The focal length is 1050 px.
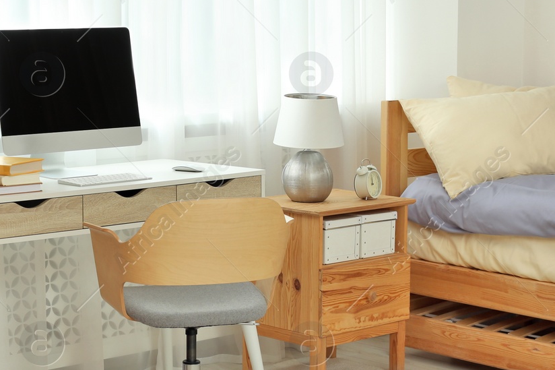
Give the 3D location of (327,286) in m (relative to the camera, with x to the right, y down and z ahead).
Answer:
(0.16, 0.33, 3.42)

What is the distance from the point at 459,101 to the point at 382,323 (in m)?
0.85

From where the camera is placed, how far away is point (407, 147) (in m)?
4.00

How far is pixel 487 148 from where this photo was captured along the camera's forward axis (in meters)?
3.70

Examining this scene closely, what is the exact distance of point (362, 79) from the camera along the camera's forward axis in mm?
4202

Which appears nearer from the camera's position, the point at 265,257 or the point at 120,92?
the point at 265,257

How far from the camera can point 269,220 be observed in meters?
2.61

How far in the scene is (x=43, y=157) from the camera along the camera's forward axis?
10.7 feet

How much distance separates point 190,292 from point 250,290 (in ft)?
0.51

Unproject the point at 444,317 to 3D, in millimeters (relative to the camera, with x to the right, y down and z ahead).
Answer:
(585, 467, 3743)

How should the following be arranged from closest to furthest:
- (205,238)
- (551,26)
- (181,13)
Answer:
1. (205,238)
2. (181,13)
3. (551,26)

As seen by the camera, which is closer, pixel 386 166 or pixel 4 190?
pixel 4 190

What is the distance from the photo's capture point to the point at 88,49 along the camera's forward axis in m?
3.17

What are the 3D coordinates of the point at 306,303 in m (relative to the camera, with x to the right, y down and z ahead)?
(0.09, 0.39, 3.43)

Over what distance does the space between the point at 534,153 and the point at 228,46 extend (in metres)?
1.13

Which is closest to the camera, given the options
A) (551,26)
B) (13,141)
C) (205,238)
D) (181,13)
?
(205,238)

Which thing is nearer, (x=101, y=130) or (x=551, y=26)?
(x=101, y=130)

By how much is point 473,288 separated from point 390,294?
28 cm

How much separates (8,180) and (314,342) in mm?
1193

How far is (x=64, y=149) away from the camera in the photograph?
3088 millimetres

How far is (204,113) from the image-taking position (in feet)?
12.1

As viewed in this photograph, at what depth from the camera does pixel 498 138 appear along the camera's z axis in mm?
3727

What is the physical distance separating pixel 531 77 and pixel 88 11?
221cm
